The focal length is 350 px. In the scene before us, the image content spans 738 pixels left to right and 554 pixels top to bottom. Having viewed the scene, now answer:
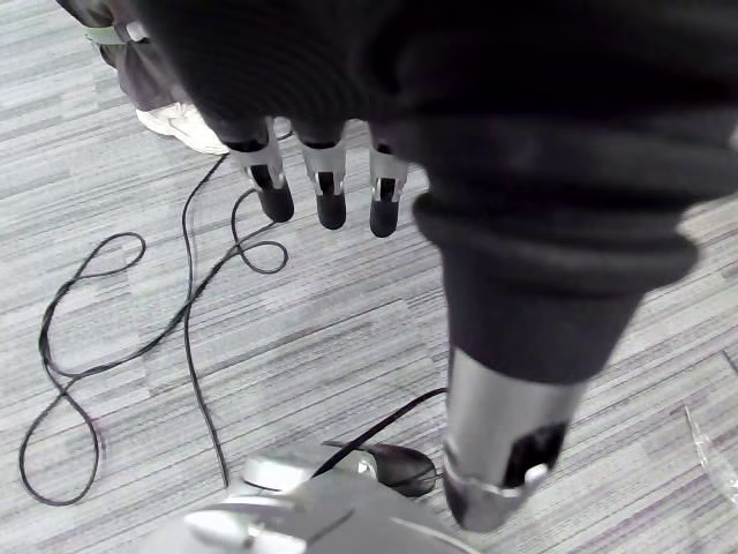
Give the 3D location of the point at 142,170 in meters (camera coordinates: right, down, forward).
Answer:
(-0.497, -0.253, 0.734)

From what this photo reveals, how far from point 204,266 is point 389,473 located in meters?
0.49

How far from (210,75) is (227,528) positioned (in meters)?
0.20

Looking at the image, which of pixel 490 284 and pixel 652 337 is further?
pixel 652 337

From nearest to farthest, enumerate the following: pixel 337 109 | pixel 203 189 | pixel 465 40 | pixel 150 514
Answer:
pixel 465 40 < pixel 337 109 < pixel 150 514 < pixel 203 189

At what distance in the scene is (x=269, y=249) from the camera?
66.3 cm

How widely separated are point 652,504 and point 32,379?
1.01 metres

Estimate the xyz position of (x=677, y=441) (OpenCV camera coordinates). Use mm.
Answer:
(483, 244, 550)

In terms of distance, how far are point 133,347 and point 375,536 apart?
0.58m

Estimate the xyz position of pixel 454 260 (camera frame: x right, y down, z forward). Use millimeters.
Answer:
(15, -6, 68)

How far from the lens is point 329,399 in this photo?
1.847 ft

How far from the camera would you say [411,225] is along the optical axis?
67.8cm

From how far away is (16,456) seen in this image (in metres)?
0.53

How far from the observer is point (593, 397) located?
0.58 meters

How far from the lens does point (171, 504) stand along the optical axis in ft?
1.67

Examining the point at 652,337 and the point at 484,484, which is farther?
the point at 652,337

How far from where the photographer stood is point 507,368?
0.07 m

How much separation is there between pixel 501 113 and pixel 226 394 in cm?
61.7

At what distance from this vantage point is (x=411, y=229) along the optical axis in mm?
675

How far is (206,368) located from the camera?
583 millimetres

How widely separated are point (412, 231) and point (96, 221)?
630 millimetres

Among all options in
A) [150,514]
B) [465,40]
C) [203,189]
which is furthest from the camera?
[203,189]
